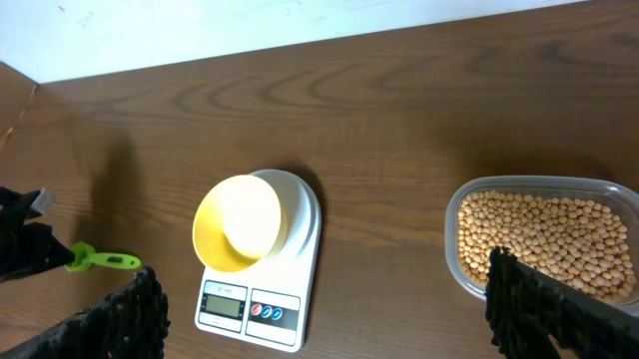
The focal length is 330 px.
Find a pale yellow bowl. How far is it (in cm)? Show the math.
Pixel: (241, 228)
Edges: (218, 183), (254, 264)
Span in the image = sqrt((254 - 218)^2 + (264 - 183)^2) = 89 px
Real span: about 11.0 cm
Depth = focal length * real span / span in the image = 330 * 11.0 / 89 = 40.8 cm
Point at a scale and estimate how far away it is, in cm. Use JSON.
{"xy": [252, 309], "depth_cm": 40.1}
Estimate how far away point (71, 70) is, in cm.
77.8
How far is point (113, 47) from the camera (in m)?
0.672
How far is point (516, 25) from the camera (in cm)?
45.3
